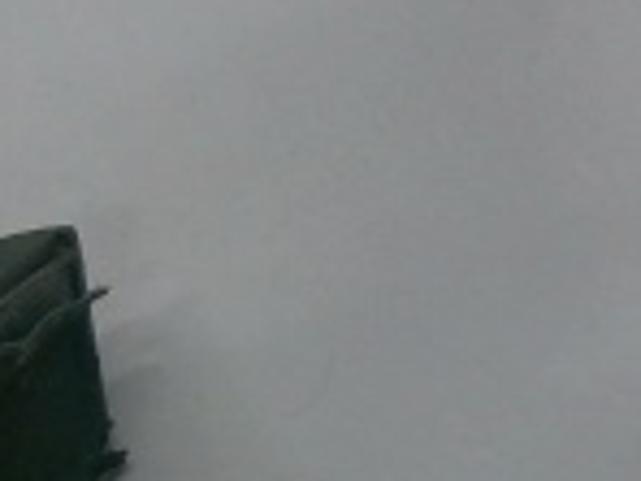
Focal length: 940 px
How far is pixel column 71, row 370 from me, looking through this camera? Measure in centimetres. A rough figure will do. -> 9 cm
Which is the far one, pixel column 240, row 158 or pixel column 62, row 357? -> Pixel column 240, row 158
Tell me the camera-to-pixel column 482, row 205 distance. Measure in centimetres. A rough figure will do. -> 11 cm
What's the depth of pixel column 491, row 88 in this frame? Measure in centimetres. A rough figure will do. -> 12 cm
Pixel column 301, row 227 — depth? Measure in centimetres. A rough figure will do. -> 11 cm
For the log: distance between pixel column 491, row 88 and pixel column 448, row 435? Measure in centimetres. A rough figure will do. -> 4 cm
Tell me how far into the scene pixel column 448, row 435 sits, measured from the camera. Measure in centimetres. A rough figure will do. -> 10 cm
